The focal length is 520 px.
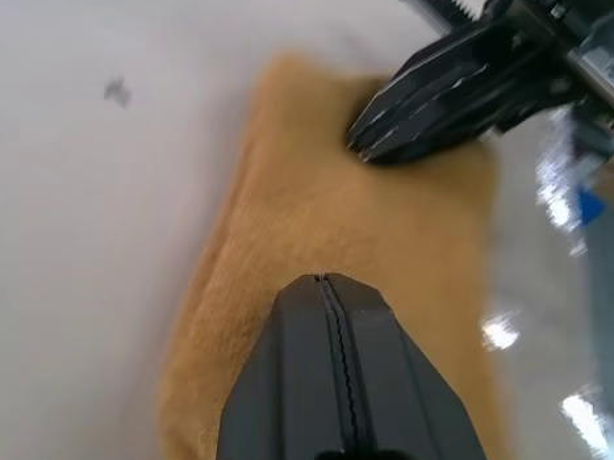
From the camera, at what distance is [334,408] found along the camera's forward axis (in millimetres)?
62

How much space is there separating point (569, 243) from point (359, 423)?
196 millimetres

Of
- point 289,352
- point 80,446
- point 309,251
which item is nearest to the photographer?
point 289,352

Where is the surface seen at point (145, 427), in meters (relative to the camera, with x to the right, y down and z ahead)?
(-0.031, 0.038, 0.096)

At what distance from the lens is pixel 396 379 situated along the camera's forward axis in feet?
0.214

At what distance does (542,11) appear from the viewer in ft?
0.556

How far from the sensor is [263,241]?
122mm

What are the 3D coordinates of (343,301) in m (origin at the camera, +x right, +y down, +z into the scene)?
(0.006, 0.011, 0.081)

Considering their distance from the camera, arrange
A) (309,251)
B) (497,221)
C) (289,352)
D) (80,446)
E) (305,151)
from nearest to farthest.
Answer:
(289,352) < (80,446) < (309,251) < (305,151) < (497,221)

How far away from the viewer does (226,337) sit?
0.342 feet

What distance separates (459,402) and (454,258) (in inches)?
4.02

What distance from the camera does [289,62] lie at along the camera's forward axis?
17.0 cm

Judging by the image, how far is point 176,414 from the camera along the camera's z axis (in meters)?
0.096

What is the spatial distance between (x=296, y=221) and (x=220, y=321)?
0.036m

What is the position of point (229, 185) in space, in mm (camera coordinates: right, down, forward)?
(-21, -12, 139)

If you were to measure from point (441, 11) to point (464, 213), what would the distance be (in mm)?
89

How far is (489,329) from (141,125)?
11.9 cm

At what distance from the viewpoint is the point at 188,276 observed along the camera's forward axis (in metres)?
0.116

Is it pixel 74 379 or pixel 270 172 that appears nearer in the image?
pixel 74 379

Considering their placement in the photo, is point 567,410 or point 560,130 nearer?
point 567,410

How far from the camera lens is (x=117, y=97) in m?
0.146

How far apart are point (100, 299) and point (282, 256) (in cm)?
4.1

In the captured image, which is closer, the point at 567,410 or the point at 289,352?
the point at 289,352
